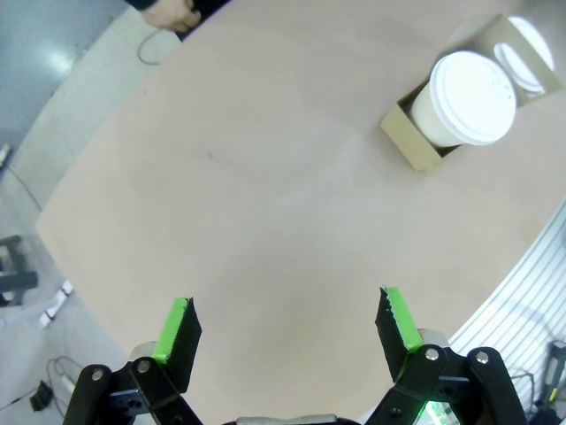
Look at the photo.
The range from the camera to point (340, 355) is 43 cm.
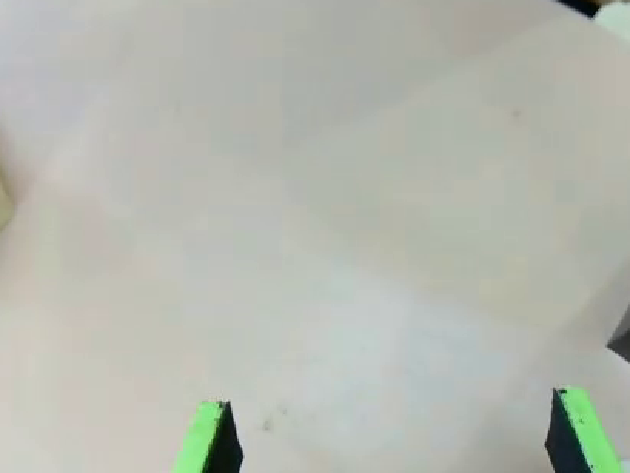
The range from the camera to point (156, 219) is 30 cm.
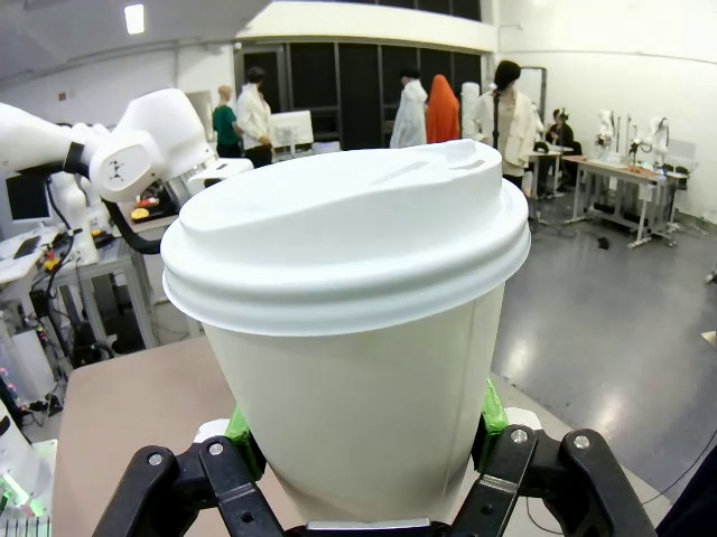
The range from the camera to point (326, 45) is 610 cm.
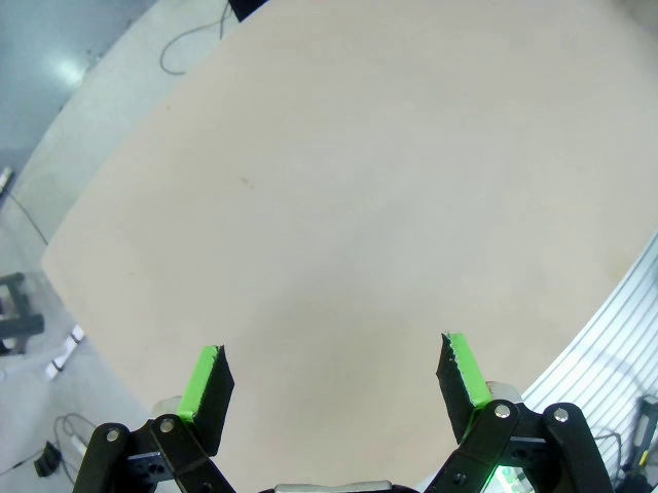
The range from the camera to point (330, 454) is 43 cm.
